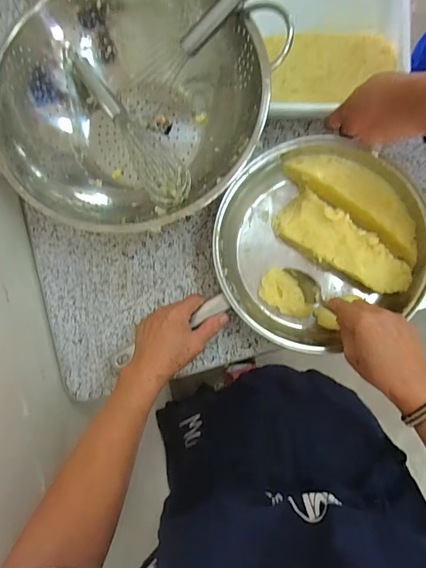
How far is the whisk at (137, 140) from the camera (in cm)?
55.3
